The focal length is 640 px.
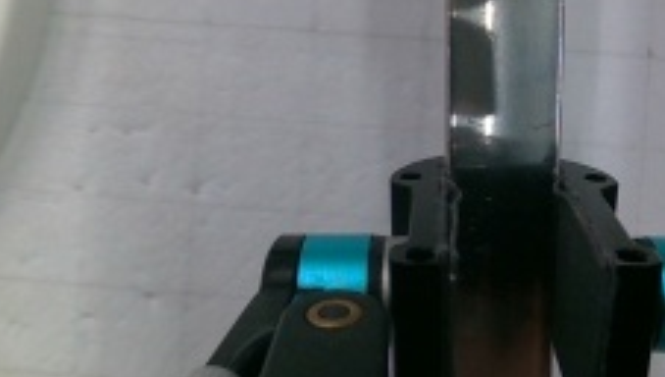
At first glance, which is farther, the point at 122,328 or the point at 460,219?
the point at 122,328

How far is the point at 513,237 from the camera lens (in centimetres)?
8.6

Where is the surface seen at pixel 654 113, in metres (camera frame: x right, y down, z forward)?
(0.069, -0.016, 0.128)

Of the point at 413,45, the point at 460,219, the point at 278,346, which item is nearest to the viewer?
the point at 278,346

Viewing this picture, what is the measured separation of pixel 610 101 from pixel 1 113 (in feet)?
0.42

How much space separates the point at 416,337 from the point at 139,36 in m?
0.10

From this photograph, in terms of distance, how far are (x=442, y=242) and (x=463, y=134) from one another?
17mm

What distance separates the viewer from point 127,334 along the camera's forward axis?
0.486 feet

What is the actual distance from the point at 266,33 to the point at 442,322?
88 millimetres

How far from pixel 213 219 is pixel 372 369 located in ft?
0.29

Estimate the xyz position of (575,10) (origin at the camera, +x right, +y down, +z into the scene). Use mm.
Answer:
(52, -38, 131)

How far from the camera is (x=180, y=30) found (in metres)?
0.15

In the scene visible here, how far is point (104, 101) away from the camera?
0.488 feet

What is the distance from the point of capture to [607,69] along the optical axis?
129 mm

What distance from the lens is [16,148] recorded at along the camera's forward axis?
0.15 meters

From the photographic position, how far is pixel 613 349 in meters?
0.07

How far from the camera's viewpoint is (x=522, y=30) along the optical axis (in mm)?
80

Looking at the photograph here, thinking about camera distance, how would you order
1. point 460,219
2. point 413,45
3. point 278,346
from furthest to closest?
point 413,45, point 460,219, point 278,346

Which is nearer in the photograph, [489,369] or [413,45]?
[489,369]

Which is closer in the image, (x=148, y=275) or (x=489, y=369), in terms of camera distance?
(x=489, y=369)

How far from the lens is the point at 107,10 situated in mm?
148

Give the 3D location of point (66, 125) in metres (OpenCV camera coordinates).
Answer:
(-0.057, -0.014, 0.150)

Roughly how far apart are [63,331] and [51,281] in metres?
0.01
